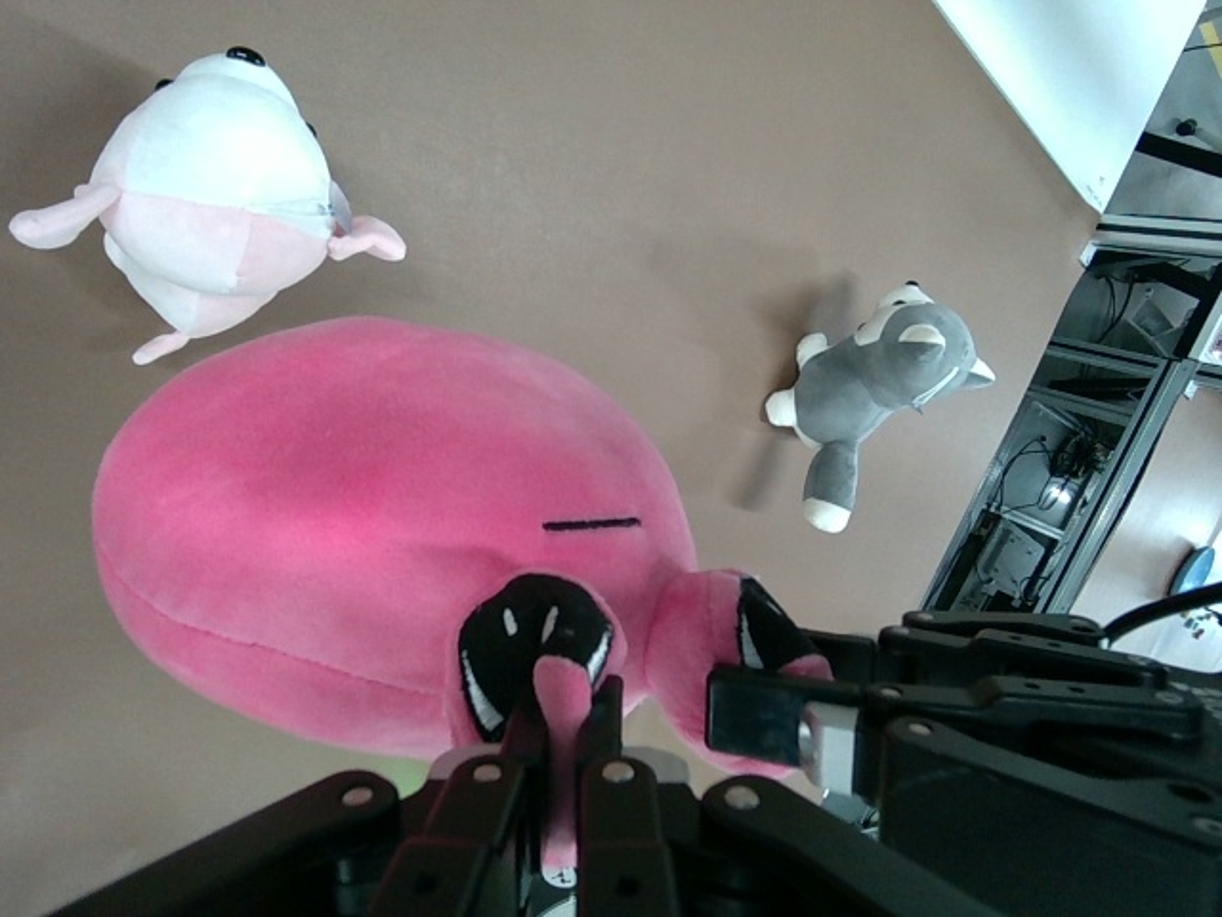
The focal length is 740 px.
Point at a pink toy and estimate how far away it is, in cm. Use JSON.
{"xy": [371, 526], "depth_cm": 19.5}
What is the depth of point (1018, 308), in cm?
105.2
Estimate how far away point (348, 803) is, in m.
0.109
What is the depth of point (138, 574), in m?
0.187
